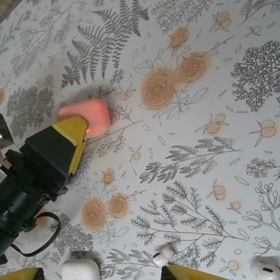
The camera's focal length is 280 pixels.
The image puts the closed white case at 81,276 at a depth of 34.7 centimetres.
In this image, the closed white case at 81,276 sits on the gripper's left.
